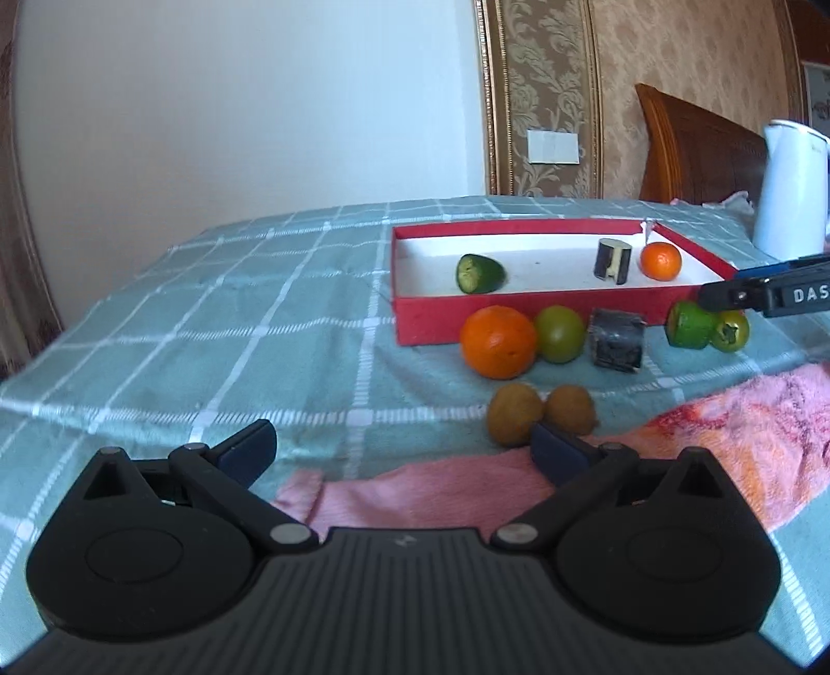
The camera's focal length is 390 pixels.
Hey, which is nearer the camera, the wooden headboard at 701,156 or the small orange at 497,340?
small orange

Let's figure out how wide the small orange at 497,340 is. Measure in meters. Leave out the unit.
0.042

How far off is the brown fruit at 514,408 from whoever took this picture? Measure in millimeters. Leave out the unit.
156

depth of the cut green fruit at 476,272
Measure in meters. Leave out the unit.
0.289

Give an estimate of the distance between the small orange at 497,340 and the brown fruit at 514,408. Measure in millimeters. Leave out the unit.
48

